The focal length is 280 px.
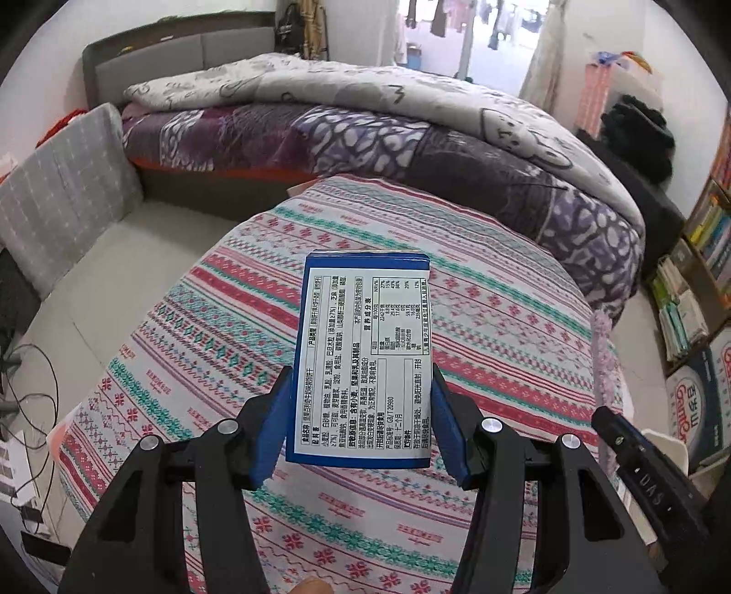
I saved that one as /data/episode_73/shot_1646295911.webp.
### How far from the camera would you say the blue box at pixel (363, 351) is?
About 4.4 inches.

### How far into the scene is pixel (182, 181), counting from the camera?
About 29.9 inches.

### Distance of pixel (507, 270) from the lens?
About 13.7 inches.

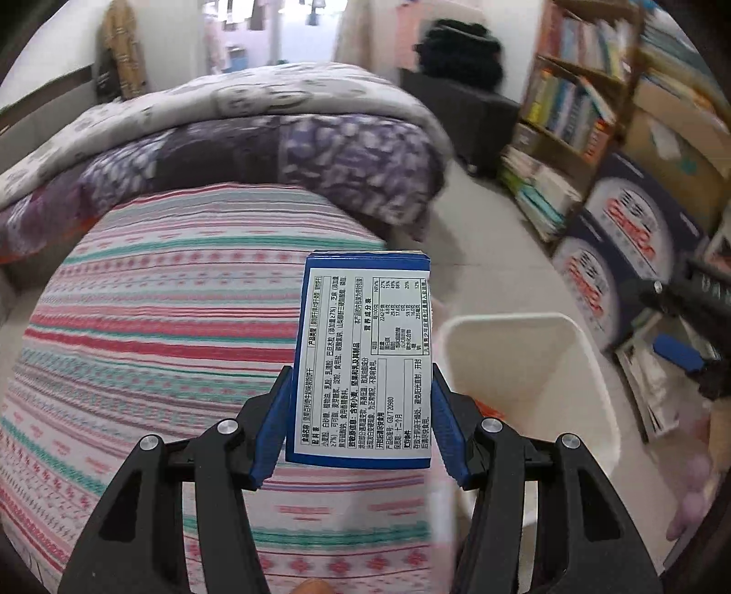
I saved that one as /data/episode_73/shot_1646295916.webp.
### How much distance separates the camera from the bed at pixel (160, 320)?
About 9.9 inches.

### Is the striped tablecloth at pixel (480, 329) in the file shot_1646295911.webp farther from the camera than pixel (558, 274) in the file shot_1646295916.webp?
No.

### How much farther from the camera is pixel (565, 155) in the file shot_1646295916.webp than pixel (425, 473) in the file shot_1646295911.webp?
23.5 inches.

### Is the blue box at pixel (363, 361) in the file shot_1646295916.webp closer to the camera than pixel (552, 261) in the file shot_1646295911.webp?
Yes.

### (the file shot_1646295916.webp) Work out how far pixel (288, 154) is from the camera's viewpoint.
About 17.0 inches.

